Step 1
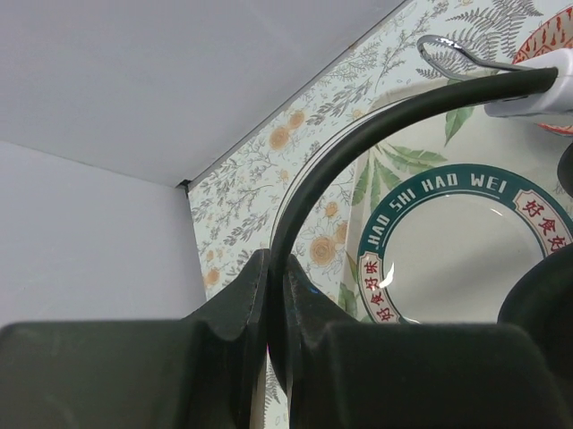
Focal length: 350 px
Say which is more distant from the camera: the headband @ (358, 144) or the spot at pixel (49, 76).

spot at pixel (49, 76)

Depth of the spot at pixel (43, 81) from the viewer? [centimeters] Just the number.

45.9

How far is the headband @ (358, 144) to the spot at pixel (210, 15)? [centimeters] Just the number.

41.0

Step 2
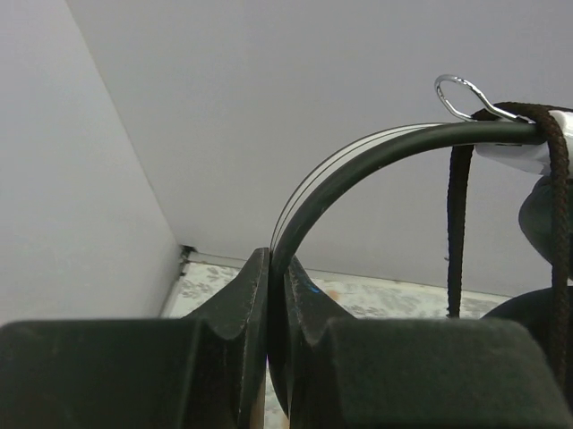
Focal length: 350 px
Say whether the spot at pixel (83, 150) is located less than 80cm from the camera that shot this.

yes

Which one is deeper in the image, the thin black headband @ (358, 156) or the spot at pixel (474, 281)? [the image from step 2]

spot at pixel (474, 281)

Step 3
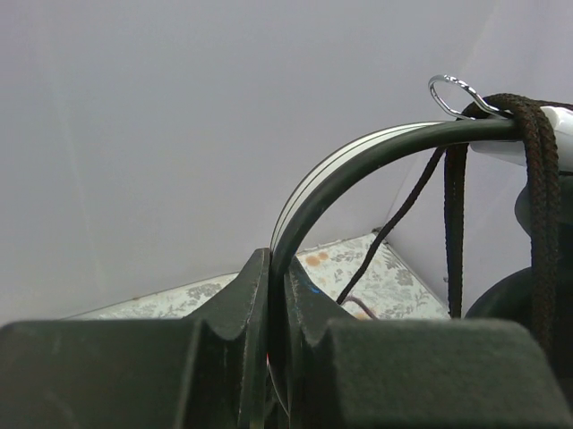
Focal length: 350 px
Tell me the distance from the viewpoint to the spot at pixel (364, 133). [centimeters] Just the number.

81.7

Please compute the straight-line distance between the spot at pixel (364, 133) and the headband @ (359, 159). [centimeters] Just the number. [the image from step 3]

73.9

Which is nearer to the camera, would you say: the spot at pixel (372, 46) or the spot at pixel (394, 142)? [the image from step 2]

spot at pixel (394, 142)

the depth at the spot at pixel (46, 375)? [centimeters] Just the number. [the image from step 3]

3.1

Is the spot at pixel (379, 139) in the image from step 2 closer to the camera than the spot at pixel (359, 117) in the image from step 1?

yes

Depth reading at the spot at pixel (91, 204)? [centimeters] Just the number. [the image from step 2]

45.3

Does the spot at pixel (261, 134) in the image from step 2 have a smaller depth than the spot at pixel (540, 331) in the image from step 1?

no

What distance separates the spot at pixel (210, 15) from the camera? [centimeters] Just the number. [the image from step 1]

44.0

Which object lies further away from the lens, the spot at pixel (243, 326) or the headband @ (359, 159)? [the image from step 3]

headband @ (359, 159)

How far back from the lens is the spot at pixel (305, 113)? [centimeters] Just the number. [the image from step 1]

53.3

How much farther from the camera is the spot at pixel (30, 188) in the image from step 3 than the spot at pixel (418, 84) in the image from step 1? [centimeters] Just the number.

13.6

